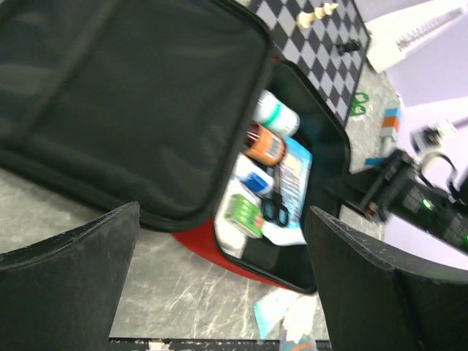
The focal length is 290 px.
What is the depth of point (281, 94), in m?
0.398
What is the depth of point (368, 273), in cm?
8.0
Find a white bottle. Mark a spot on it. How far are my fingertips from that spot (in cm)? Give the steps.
Where the fingertips would meet: pixel (221, 211), depth ~ 14.9 cm
White bottle: pixel (273, 115), depth ~ 39.1 cm
Forward = object depth - fingertip depth = 39.1 - 14.9 = 24.2 cm
Right of the fingertips ~ 6.2 cm
Down from the fingertips ~ -10.3 cm
Straight-line distance = sqrt(forward**2 + right**2 + down**2) = sqrt(24.2**2 + 6.2**2 + (-10.3)**2) = 27.0 cm
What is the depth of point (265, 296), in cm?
44.5
